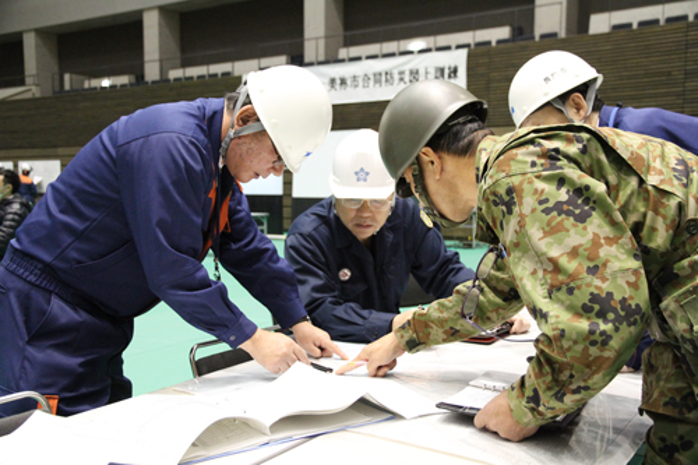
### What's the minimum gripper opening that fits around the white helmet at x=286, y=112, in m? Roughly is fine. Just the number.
0.2

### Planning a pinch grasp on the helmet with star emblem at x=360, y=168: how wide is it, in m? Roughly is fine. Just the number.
0.2

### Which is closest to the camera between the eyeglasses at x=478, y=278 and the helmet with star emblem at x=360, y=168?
eyeglasses

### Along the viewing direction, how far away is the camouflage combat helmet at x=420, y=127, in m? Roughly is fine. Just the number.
1.4

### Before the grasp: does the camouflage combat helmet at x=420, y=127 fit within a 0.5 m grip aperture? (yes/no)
yes

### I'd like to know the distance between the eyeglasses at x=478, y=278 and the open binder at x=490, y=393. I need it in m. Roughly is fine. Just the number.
0.2

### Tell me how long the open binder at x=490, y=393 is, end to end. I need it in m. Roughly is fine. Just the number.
0.3

